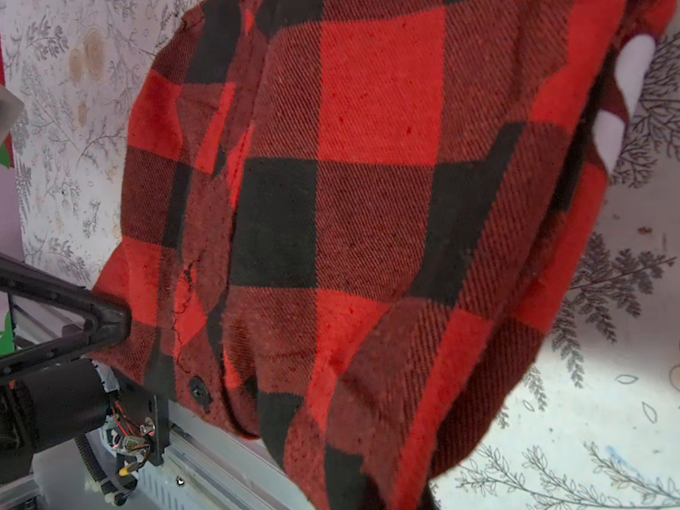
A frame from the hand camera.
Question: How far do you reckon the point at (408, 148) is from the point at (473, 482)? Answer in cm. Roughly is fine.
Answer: 14 centimeters

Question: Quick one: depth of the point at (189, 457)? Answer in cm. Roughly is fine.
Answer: 35 centimeters

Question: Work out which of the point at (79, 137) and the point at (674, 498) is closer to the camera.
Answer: the point at (674, 498)

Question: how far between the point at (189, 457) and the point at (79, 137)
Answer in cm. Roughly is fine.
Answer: 29 centimeters

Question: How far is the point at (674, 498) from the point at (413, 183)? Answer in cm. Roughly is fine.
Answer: 14 centimeters

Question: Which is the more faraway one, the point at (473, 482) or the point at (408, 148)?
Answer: the point at (473, 482)

